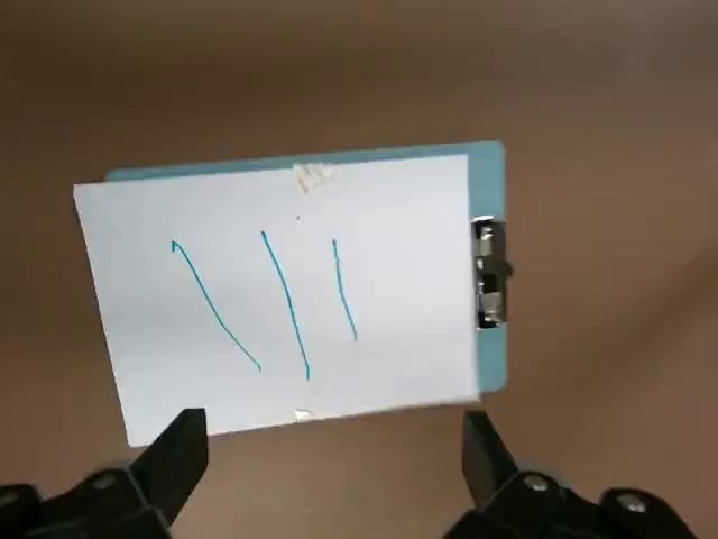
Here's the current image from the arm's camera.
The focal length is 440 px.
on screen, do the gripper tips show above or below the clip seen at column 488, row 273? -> below
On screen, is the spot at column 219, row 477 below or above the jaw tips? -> below
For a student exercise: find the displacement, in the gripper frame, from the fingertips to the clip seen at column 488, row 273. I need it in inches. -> 4.5 in right; 1.0 in up; 9.0 in forward
